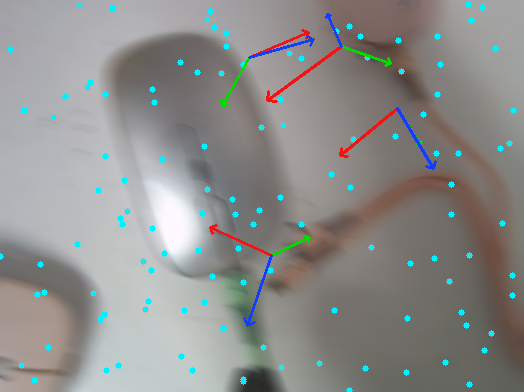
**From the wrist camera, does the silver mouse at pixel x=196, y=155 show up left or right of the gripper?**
Left

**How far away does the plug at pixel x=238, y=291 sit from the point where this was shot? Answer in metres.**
0.152 m

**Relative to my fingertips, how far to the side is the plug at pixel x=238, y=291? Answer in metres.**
Left 0.009 m

